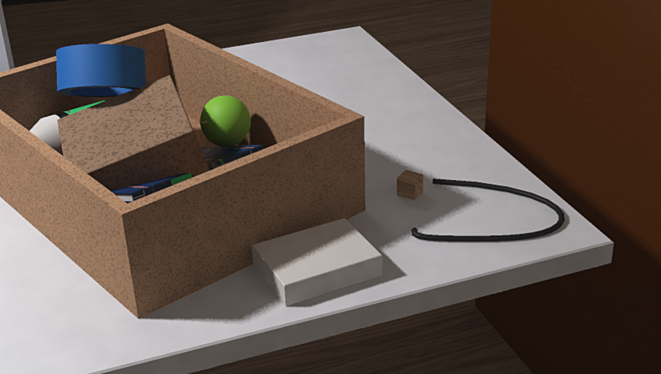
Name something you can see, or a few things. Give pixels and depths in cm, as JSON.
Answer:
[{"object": "box", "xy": [133, 138], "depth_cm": 106.7}]

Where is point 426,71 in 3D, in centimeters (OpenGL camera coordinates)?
(30.9, 37.1, -313.3)

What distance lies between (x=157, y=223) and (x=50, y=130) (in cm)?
32.9

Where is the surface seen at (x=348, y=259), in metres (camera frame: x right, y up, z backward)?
(0.018, -0.074, -0.990)

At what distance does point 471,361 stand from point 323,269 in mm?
998

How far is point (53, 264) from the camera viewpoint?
41.13 inches

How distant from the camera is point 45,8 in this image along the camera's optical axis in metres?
3.759

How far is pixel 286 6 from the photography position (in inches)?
145.82

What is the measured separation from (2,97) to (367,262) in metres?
0.520

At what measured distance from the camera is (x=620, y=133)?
56.71 inches

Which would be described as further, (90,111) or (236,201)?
(90,111)

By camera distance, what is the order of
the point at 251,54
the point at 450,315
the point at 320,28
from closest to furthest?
the point at 251,54
the point at 450,315
the point at 320,28

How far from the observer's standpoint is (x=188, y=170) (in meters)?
1.071

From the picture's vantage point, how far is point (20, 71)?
3.940ft

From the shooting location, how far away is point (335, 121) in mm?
1053

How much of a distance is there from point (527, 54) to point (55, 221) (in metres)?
0.904

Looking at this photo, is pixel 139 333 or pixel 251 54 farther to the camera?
pixel 251 54

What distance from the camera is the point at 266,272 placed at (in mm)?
995
